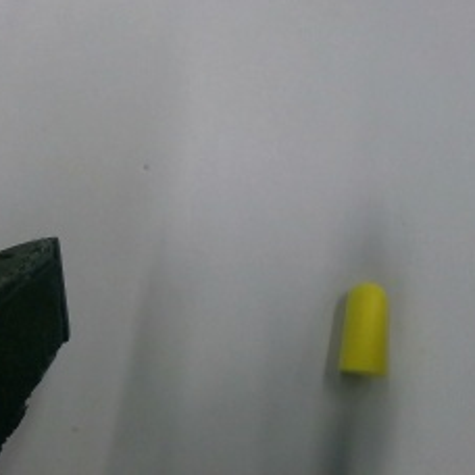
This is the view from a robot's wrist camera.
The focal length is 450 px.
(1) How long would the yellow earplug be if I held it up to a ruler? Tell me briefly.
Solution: Approximately 2.4 cm.
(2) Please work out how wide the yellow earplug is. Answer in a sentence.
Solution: It measures about 1.1 cm.
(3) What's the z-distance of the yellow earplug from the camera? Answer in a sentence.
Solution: It's roughly 11.9 cm from the lens.
